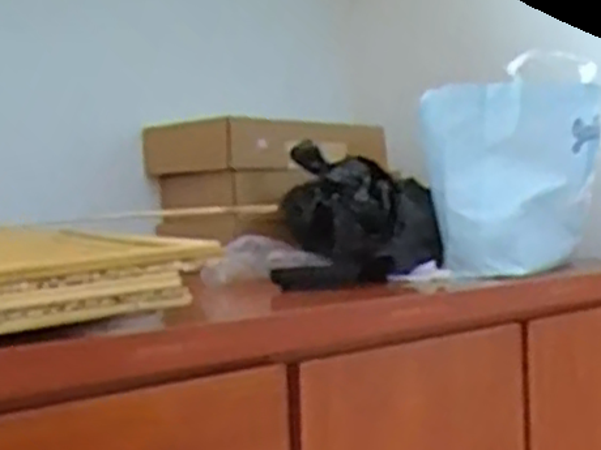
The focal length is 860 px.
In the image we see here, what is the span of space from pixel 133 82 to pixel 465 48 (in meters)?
1.018

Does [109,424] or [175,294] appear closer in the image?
[109,424]

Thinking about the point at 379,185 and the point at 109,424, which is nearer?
the point at 109,424

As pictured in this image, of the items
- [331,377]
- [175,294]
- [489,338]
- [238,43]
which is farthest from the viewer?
[238,43]

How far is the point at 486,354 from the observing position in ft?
3.390

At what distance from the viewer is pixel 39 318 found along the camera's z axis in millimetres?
692

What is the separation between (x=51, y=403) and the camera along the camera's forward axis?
0.666 metres

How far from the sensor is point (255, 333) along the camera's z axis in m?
0.815

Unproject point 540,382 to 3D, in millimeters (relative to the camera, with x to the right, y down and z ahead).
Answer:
(318, 209, 1140)

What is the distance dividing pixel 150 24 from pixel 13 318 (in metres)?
1.013

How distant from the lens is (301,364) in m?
0.857

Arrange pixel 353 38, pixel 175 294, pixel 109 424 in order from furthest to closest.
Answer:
pixel 353 38 > pixel 175 294 > pixel 109 424

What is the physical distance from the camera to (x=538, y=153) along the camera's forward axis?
1176mm

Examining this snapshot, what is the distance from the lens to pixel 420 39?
220.6cm

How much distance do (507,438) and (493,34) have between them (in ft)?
4.811

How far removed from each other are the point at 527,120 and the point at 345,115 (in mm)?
1005

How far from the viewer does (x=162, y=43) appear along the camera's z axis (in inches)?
64.07

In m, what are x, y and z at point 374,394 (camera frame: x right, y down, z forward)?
(0.079, 0.183, 0.928)

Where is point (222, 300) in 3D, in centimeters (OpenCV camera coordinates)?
(-10.3, 10.1, 114.8)

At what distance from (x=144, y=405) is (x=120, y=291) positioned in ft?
0.327

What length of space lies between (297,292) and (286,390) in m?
0.259

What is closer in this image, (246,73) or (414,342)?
(414,342)

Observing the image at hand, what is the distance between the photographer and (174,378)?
2.442ft
